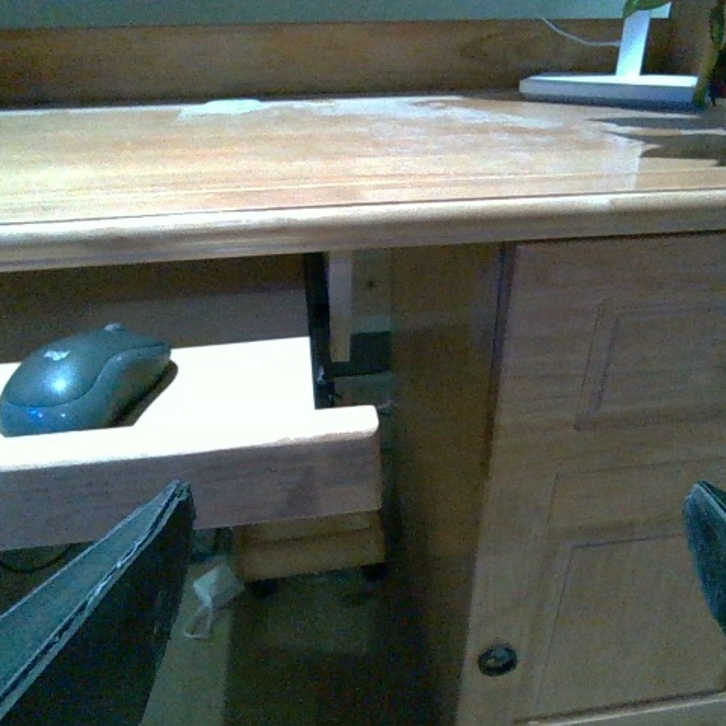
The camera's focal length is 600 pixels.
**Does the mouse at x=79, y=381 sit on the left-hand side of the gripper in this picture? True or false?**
true

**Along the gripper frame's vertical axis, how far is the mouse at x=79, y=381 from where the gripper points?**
down 67mm

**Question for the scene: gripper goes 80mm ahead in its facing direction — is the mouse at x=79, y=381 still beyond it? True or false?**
true

